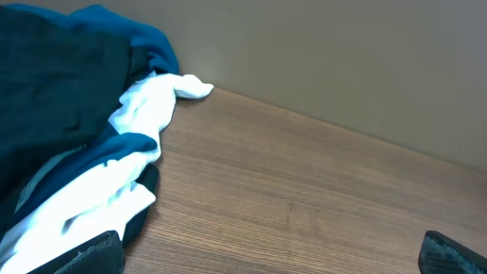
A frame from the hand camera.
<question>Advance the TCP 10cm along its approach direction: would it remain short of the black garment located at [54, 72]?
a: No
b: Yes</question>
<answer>b</answer>
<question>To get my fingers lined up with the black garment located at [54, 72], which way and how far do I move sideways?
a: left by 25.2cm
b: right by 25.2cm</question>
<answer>a</answer>
